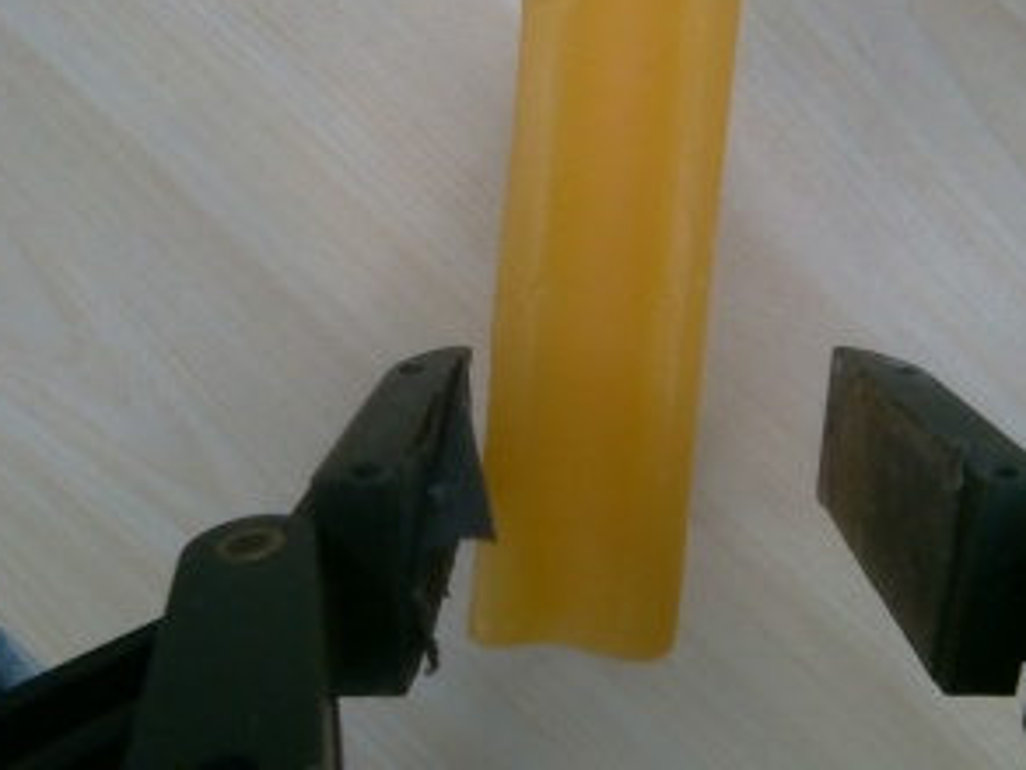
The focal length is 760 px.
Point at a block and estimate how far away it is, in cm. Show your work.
Position in the image: (611, 281)
Opposite edges: (497, 276), (710, 297)
Size in pixels = √((710 − 497)² + (297 − 276)²) = 214 px
Actual size ≈ 2.9 cm
Distance from the camera = focal length × actual size / size in pixels = 760 × 2.9 / 214 = 10.3 cm
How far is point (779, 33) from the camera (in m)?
0.17
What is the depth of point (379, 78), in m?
0.17
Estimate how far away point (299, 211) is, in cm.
17.3
